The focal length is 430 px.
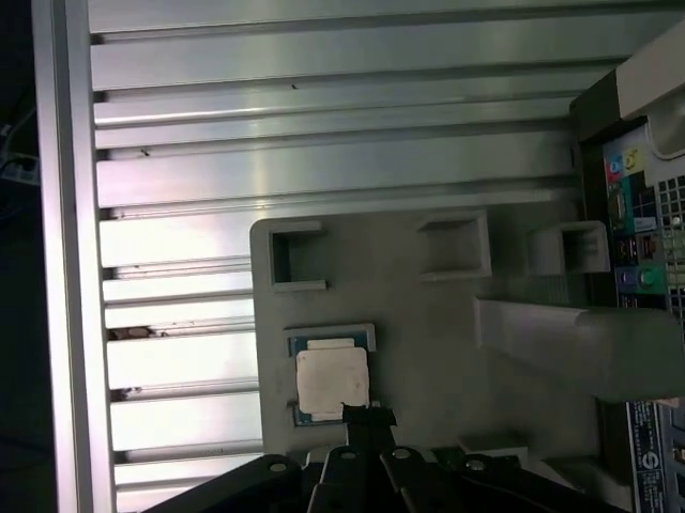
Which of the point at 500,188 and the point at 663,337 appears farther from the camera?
the point at 500,188

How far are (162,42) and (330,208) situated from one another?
0.159 metres

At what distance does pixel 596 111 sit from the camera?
24.9cm

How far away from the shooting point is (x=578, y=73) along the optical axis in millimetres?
286

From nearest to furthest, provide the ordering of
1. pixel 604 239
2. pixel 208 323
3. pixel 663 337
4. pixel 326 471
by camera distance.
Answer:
pixel 326 471 < pixel 663 337 < pixel 604 239 < pixel 208 323

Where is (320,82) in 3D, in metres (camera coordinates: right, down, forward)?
(-0.013, -0.121, 0.283)

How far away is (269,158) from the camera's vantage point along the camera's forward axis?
279 millimetres

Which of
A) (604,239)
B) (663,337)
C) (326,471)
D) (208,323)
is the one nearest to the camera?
(326,471)

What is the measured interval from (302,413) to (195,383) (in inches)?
2.90

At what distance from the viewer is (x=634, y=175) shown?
0.243m

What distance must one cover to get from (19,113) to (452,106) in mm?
1198

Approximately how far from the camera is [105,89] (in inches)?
11.00

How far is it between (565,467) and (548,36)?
28.5cm

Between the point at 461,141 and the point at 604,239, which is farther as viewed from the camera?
the point at 461,141

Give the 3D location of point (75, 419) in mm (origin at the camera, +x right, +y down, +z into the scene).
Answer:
(-170, 101, 269)

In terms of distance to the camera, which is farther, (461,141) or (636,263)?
(461,141)

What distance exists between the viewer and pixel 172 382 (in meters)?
0.273

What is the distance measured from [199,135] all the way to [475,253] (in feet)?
0.630

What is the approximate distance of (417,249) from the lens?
27.3cm

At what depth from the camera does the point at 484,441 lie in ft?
0.859

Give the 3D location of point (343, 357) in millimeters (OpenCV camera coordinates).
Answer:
(1, 57, 256)

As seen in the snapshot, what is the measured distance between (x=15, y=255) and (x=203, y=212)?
3.466 feet

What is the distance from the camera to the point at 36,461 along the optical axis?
1.063 meters
